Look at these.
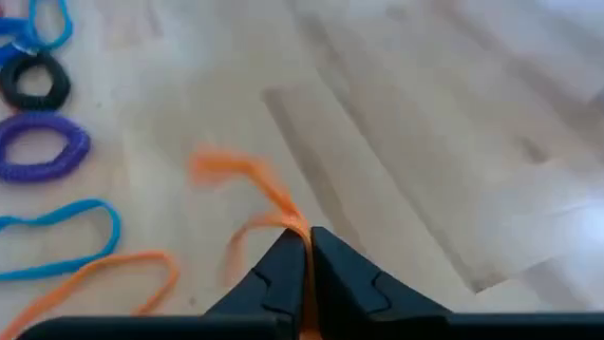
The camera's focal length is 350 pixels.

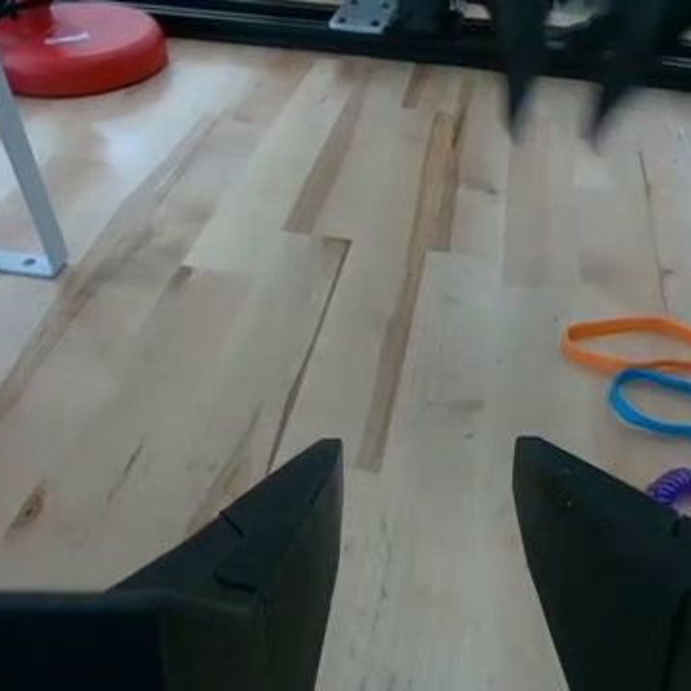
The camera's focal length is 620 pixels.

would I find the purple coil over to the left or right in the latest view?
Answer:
right
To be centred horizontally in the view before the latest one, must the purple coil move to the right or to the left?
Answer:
right
